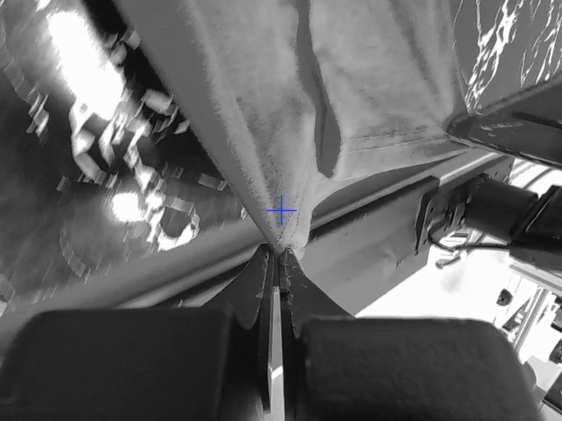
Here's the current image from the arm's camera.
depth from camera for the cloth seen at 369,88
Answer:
Approx. 8.3 inches
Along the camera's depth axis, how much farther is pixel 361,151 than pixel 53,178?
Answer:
Approx. 2.9 inches
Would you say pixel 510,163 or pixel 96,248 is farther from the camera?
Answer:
Pixel 510,163
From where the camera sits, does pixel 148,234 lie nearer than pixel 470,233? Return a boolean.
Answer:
True
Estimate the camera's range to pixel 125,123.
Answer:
Approx. 6.0 inches
